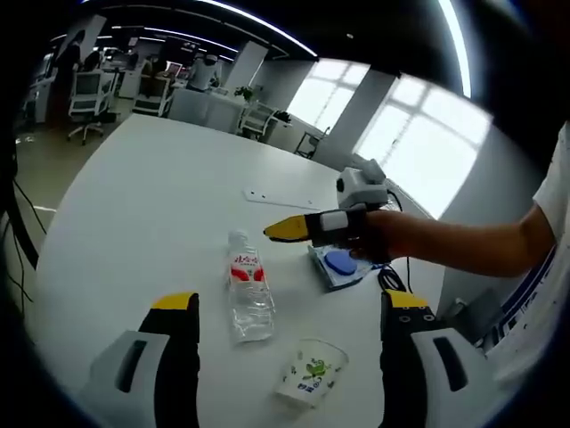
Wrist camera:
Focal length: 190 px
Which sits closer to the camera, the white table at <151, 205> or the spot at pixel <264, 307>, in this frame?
The spot at pixel <264, 307>
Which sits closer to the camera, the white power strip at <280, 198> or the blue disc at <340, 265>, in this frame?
The blue disc
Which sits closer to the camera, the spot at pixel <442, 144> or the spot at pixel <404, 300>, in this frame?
The spot at pixel <404, 300>
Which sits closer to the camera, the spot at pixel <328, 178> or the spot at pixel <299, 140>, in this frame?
The spot at pixel <328, 178>
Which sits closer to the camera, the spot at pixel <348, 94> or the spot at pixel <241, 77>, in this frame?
The spot at pixel <348, 94>
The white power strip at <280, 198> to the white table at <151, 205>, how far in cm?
Approximately 37.2 centimeters
